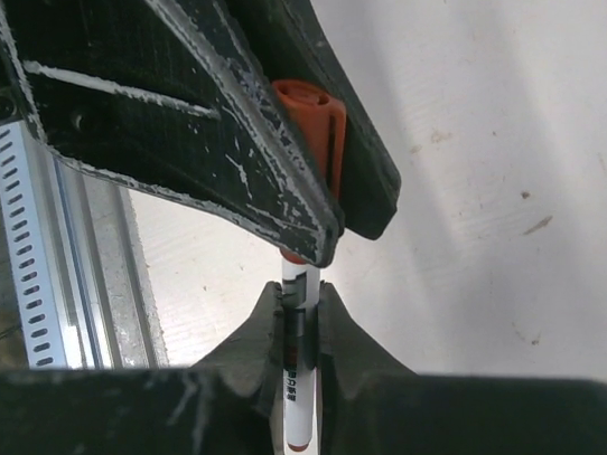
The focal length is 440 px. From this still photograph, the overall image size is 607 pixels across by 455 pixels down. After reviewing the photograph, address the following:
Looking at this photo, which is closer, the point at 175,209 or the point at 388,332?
the point at 388,332

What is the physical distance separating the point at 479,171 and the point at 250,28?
6.58 inches

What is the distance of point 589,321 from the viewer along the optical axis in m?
0.201

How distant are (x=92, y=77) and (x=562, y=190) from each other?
0.207 metres

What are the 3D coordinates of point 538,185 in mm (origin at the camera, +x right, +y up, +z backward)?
(116, 21, -214)

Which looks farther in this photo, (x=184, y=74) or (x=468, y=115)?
(x=468, y=115)

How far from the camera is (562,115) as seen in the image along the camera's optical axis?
213 mm

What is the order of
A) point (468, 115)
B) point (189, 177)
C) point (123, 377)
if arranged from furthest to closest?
point (468, 115)
point (189, 177)
point (123, 377)

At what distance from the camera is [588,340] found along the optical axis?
0.200 meters

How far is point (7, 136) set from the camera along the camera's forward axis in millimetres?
354

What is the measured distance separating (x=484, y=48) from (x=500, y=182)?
72mm

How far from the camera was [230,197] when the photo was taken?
0.312ft

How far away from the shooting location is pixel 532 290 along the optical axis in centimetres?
21.1

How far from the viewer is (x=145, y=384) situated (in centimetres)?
3.4

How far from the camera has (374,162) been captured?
3.61 inches

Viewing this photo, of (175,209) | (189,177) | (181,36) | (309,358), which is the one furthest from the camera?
(175,209)

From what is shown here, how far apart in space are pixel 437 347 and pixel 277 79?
17.7 centimetres

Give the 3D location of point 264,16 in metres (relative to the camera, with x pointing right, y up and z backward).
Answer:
(-0.008, 0.043, -0.089)

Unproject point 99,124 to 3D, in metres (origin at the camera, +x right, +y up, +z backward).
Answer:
(-0.052, 0.026, -0.112)

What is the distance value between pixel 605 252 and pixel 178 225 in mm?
240

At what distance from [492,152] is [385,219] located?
0.153m

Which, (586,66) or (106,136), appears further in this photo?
(586,66)

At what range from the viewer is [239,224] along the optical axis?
0.318 ft
